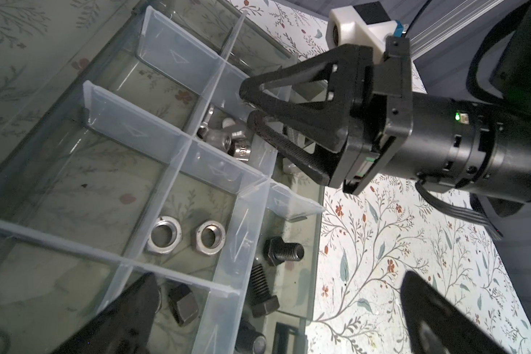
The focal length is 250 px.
Direction to move the gripper sideways, away from the organiser box at (107, 170): right.
In the image, the sideways direction away from the open box at (81, 173) for the gripper is right.
